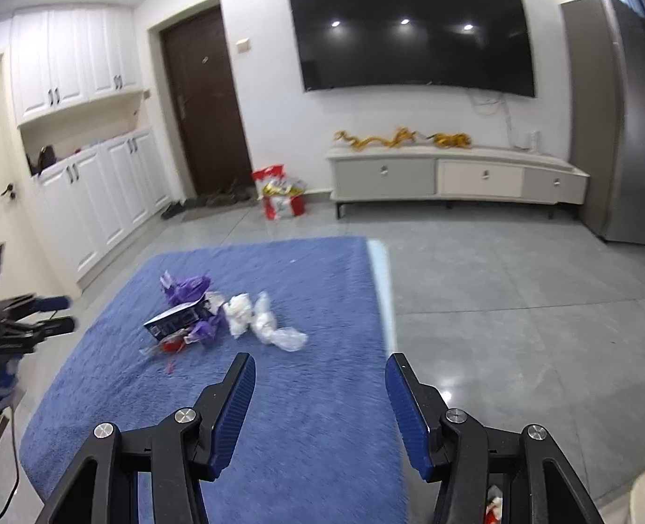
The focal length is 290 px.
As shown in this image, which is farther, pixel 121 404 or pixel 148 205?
pixel 148 205

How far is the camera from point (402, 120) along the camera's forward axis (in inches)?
65.96

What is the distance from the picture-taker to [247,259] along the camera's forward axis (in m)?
0.558

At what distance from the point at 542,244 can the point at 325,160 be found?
1.494 metres

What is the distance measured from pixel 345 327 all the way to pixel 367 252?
18.4 centimetres

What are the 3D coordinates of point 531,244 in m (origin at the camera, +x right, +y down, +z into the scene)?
(1.165, -0.120, 1.306)

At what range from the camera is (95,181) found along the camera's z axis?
168.9cm

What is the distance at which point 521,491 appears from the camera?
0.137 feet

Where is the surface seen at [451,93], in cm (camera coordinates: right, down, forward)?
(83.1, -110.9, 151.5)

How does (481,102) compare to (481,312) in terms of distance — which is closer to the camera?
(481,312)

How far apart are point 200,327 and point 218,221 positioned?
6.483 ft

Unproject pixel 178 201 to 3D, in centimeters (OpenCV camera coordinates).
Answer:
(-146.9, -64.1, 266.5)

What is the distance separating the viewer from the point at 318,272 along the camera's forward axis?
0.488 meters

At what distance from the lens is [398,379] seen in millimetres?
96

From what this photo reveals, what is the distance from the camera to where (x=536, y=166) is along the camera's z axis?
1.395 metres

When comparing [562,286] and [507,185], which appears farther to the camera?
[507,185]

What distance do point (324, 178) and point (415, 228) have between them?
0.768 m

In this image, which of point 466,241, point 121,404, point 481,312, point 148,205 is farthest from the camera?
point 148,205

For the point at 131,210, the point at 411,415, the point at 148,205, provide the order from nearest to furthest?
1. the point at 411,415
2. the point at 131,210
3. the point at 148,205

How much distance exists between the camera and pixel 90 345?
0.403 meters

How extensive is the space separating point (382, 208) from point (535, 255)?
3.367 ft

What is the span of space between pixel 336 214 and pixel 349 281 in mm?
1410

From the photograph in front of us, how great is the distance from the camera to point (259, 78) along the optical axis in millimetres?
1653
